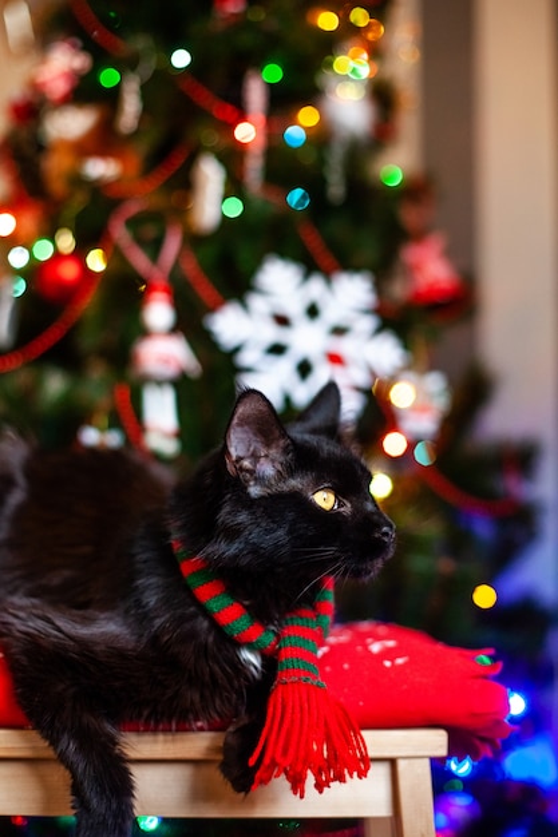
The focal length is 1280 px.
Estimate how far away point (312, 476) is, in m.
0.749
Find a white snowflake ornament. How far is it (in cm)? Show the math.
Position in the image: (307, 336)
Opposite edges: (208, 317), (406, 354)
Size in the image = sqrt((406 - 208)^2 + (354 - 317)^2) = 201 px
True size: about 18.9 cm
Depth = focal length * true size / size in the image = 1280 * 18.9 / 201 = 120.4 cm
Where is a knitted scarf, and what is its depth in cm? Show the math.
Position in the image: (293, 690)
Opposite edges: (175, 540), (339, 781)
Size in the image = sqrt((339 - 175)^2 + (781 - 540)^2) = 292 px
True size: about 16.2 cm
Depth = focal length * true size / size in the image = 1280 * 16.2 / 292 = 71.0 cm
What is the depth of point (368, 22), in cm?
128.0
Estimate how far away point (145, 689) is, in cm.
73.0
